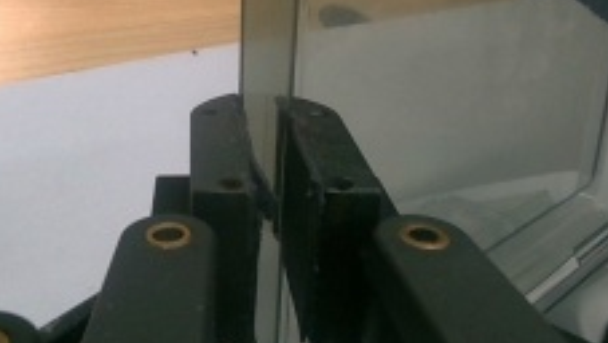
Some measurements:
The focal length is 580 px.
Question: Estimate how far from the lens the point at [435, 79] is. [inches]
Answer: 7.1in

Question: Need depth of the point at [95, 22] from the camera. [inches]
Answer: 11.1in

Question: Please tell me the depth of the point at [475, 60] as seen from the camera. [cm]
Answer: 19.0cm

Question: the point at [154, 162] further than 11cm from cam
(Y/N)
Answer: Y

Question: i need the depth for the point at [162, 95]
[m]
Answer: 0.237m

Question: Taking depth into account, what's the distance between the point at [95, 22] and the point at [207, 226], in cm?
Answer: 24.4cm

